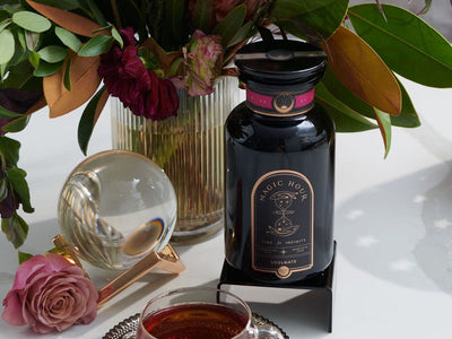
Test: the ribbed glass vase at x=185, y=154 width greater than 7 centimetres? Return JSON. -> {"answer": true}
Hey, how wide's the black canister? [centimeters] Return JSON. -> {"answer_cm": 8.3}
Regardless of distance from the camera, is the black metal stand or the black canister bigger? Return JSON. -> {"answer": "black canister"}
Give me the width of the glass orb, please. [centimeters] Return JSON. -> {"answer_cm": 9.6}
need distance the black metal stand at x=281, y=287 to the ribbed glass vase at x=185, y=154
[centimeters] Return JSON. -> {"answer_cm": 16.7}
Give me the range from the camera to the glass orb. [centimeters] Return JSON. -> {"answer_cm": 113.7}
